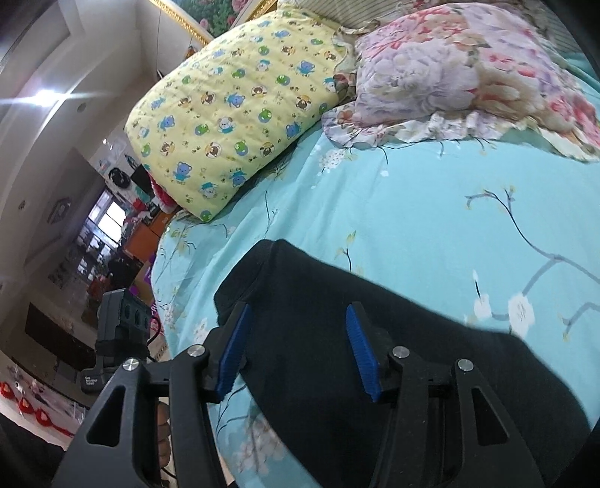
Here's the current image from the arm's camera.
Give me the range from the camera to pixel x=170, y=318. In cm, please. Answer in a sentence.
Answer: I'd say 37.0 centimetres.
Work out which of pixel x=195, y=257 and pixel x=122, y=329 is closer to the camera. Answer in a sentence.
Answer: Pixel x=122, y=329 is the nearer one.
Which is the more faraway one, pixel x=324, y=237 or pixel x=322, y=82? Tell me briefly.
Answer: Looks like pixel x=322, y=82.
